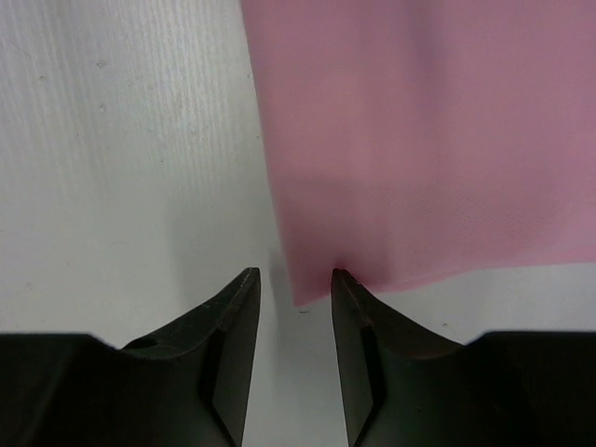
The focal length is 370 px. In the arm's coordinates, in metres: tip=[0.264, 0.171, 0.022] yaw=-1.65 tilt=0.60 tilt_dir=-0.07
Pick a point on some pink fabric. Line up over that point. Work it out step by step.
Pink fabric: pixel (429, 126)
Where the gripper would land: (295, 256)
Error right in the picture ≈ 0.056 m
Error up in the picture ≈ 0.057 m
Picture right, in the arm's axes = (cos(yaw), sin(yaw)) = (cos(-1.65), sin(-1.65)) = (-0.079, -0.997)
Picture up, in the arm's axes = (-sin(yaw), cos(yaw)) = (0.997, -0.079)
Move = error right × picture right + error up × picture up = 0.056 × (-0.079, -0.997) + 0.057 × (0.997, -0.079) = (0.052, -0.060) m
Goal = tip + move = (0.264, 0.171) + (0.052, -0.060) = (0.316, 0.111) m
Distance to move = √(0.052² + (-0.060)²) = 0.079 m
Lined up already (within 0.02 m)? 0.079 ≥ 0.02, so no
